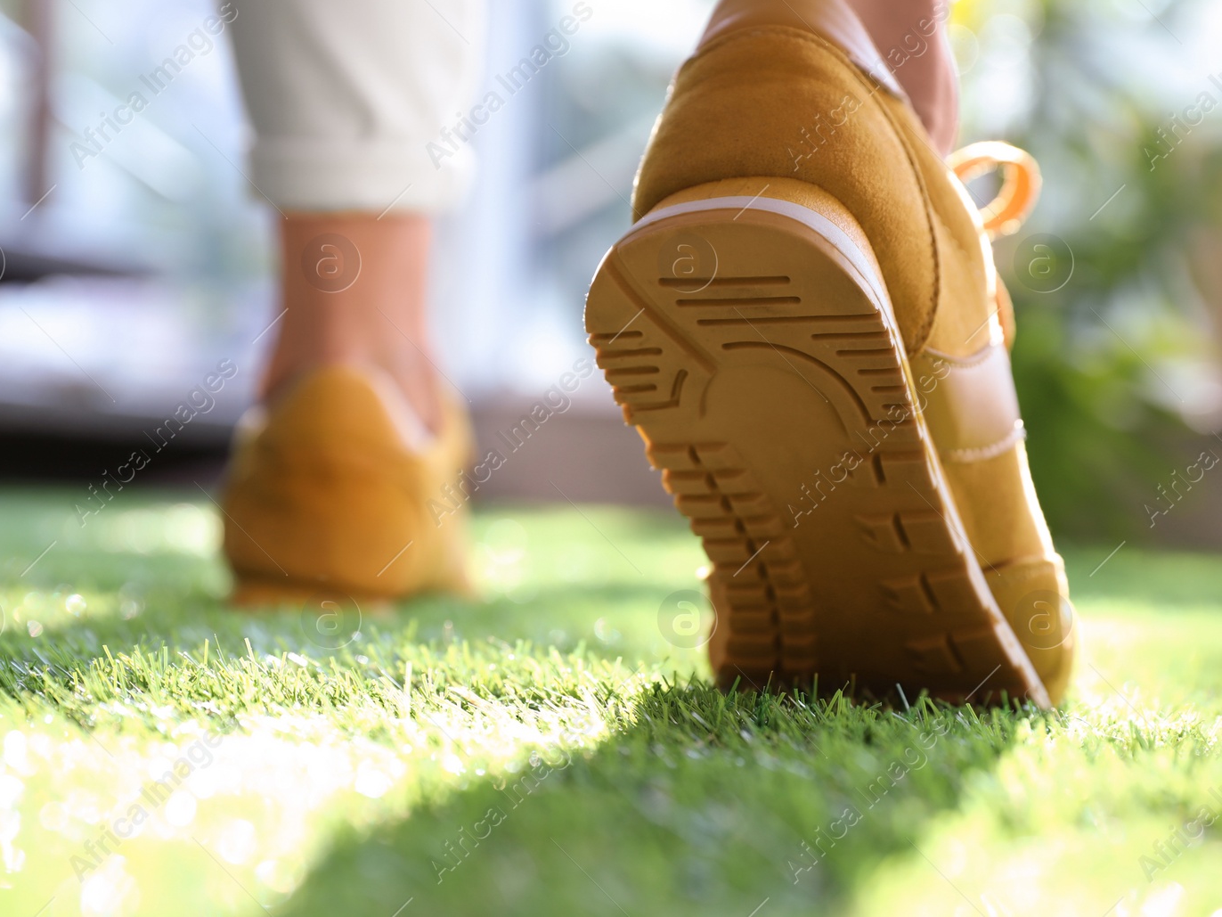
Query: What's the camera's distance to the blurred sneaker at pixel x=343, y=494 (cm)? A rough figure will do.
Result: approximately 63 centimetres
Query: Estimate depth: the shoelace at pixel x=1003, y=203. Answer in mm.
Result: approximately 536 millimetres
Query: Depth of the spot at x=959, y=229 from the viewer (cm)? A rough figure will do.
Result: approximately 48 centimetres
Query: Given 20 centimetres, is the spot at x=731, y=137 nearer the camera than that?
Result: no
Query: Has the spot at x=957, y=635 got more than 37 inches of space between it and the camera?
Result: no
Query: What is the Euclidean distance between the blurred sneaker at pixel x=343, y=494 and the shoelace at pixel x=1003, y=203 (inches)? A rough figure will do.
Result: approximately 10 inches
